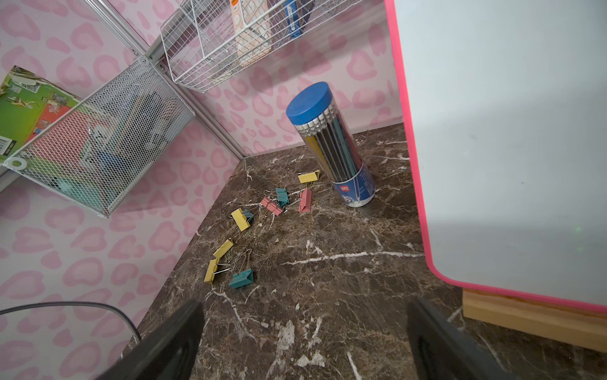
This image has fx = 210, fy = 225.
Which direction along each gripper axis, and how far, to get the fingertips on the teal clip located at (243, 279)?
Shift 11.9cm left, 25.2cm down and 24.5cm forward.
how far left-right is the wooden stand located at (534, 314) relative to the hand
Looks like 18.5cm right.
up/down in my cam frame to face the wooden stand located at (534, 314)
Move down in the image.
